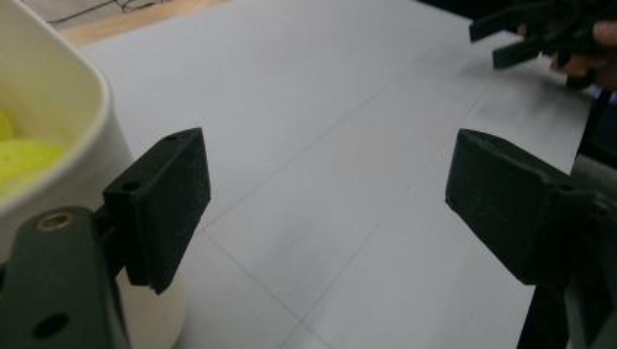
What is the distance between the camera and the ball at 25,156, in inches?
Around 6.7 in
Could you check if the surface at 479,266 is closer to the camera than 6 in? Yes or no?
No
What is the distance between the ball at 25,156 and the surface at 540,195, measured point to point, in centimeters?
Around 22.8 cm
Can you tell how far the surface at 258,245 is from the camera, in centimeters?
Around 22.1 cm
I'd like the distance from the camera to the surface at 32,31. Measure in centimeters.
Around 11.4 cm
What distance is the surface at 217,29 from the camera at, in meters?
Around 0.434 m
